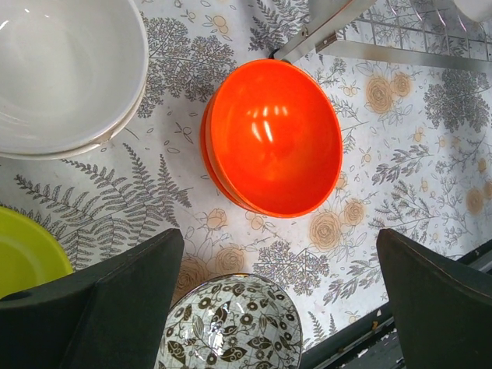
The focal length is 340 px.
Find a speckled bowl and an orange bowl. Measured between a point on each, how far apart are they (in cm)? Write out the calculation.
Speckled bowl: at (233, 322), depth ~ 28.6 cm
Orange bowl: at (274, 138), depth ~ 26.2 cm
Gap in the image plane ~ 15.8 cm
Depth gap = 28.6 - 26.2 = 2.4 cm
Total distance = sqrt(gap in the image plane**2 + depth gap**2) = sqrt(15.8**2 + 2.4**2) = 16.0 cm
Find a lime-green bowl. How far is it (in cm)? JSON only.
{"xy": [11, 258], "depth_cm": 21.3}
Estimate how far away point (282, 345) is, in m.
0.28
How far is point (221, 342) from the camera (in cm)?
28.2
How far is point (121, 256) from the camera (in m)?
0.11
